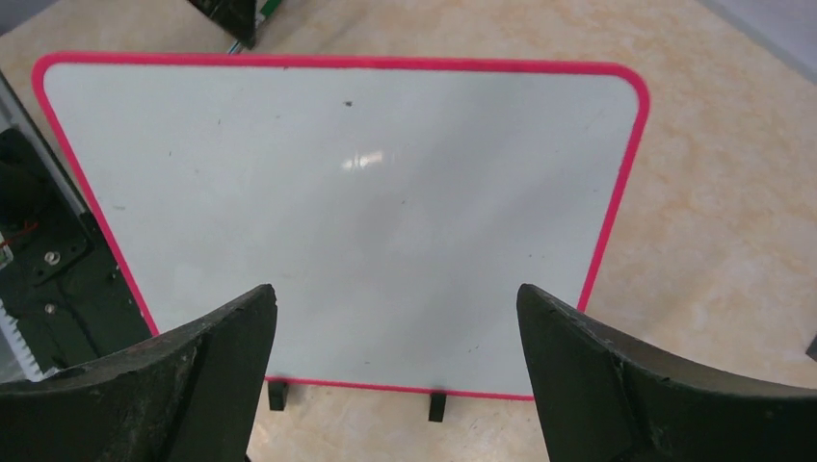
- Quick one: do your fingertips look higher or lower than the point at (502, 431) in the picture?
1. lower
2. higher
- 2. higher
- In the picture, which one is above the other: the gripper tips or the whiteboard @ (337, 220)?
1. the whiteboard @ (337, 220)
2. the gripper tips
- 1. the whiteboard @ (337, 220)
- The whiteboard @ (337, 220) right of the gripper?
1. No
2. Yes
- 1. No
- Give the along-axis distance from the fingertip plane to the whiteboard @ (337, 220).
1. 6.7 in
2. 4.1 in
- 2. 4.1 in
